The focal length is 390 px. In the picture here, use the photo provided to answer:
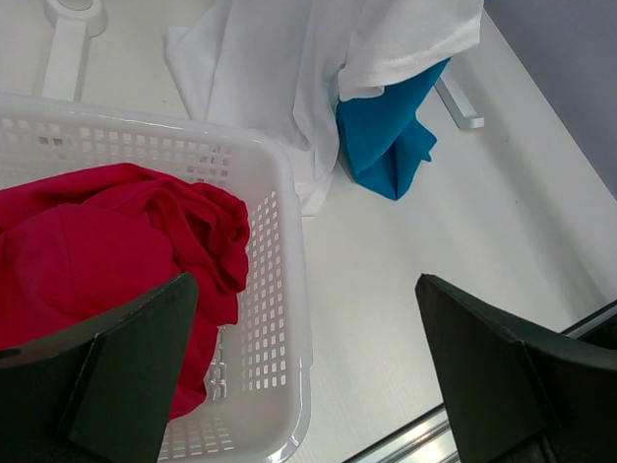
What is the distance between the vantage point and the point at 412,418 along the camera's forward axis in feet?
1.247

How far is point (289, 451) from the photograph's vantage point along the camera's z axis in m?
0.242

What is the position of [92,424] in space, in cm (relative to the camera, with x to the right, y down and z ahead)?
(-4.5, 4.0, 8.0)

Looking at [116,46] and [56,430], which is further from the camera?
[116,46]

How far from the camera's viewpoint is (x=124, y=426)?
0.304ft

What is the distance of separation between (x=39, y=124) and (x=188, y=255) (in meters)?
0.152

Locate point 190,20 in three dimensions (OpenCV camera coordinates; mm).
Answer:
(-159, -285, 517)

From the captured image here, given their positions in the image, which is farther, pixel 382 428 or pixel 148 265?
pixel 382 428

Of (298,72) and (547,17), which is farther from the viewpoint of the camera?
(547,17)

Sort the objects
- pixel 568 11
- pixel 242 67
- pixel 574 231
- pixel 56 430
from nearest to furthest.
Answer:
pixel 56 430, pixel 242 67, pixel 574 231, pixel 568 11

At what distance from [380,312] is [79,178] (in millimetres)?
314

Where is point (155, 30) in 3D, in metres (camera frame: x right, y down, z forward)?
(-0.195, -0.257, 0.490)

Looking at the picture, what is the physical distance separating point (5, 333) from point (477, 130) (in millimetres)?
637

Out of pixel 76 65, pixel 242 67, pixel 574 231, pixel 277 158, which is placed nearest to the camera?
pixel 277 158

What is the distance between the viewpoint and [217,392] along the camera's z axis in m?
0.333

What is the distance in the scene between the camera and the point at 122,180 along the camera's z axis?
1.054ft

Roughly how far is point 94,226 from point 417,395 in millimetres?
337

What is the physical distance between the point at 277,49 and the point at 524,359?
439 millimetres

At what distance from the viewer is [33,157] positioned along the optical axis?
319mm

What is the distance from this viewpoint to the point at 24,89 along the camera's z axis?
0.401 metres

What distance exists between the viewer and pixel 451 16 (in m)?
0.259

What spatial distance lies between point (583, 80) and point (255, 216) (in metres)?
0.757

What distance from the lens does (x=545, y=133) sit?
2.218 ft
